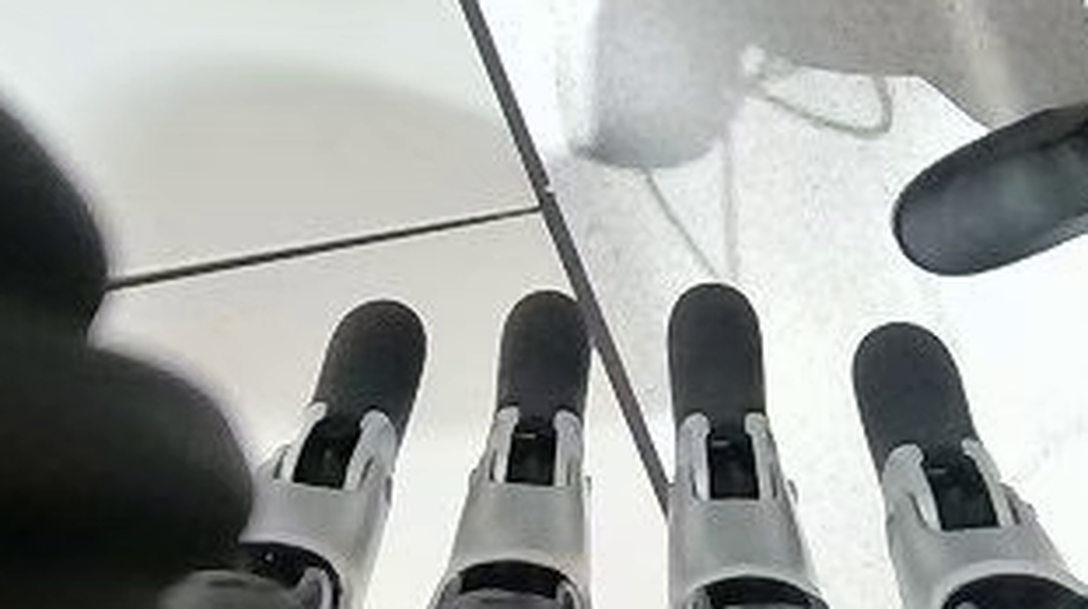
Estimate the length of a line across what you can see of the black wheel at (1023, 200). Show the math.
True size ≈ 6.3 cm
Edges: (995, 135), (1045, 251)
Size in the image = √((1045 − 995)² + (251 − 135)²) = 126 px
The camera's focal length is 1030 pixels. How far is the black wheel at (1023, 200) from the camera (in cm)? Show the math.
Distance from the camera = focal length × true size / size in the image = 1030 × 6.3 / 126 = 51.5 cm
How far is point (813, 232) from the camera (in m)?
0.575
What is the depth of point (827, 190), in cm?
57.0
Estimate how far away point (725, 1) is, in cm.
57.1
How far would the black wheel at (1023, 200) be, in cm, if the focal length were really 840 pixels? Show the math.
Distance from the camera = focal length × true size / size in the image = 840 × 6.3 / 126 = 42.0 cm
